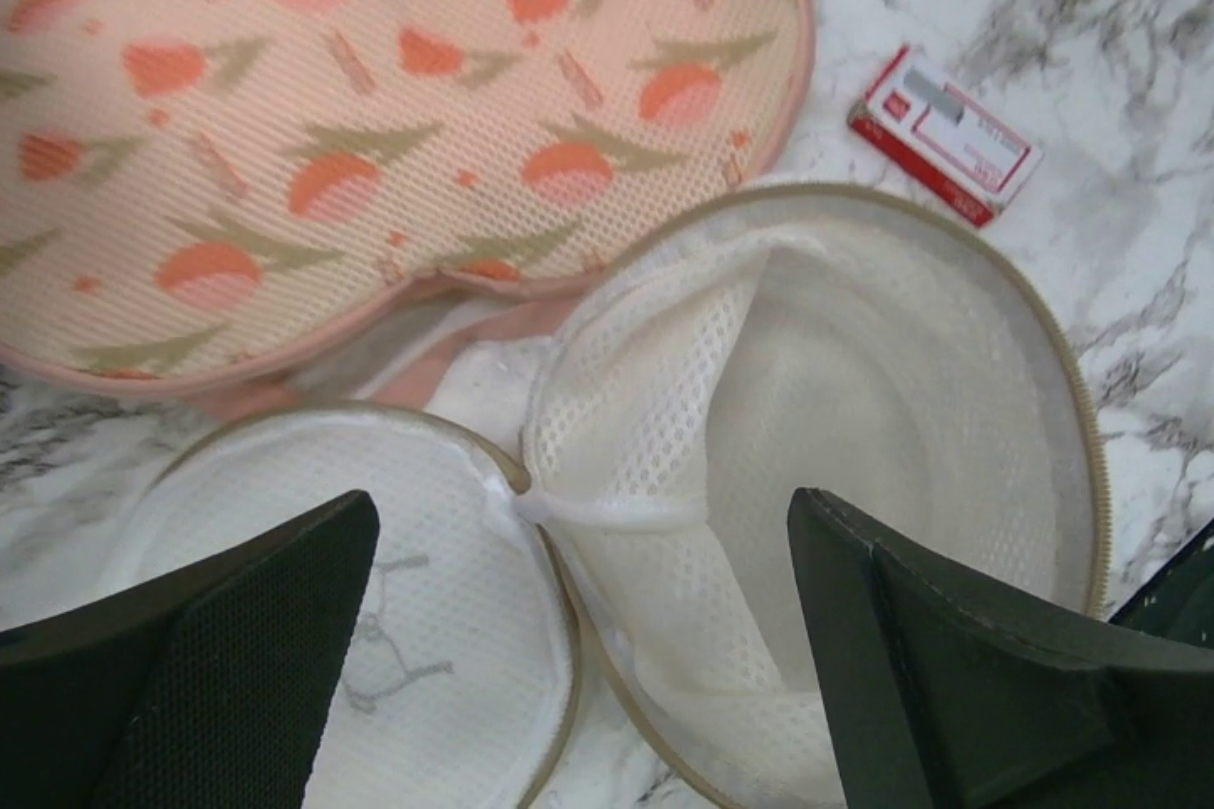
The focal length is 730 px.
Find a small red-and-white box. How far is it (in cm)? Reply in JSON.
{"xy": [921, 118], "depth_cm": 28.7}
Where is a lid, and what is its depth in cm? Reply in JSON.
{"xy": [449, 715], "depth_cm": 25.3}
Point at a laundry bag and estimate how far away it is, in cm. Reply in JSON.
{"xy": [682, 430], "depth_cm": 19.9}
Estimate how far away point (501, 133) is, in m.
0.24
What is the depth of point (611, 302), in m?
0.21
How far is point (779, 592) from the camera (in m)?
0.23
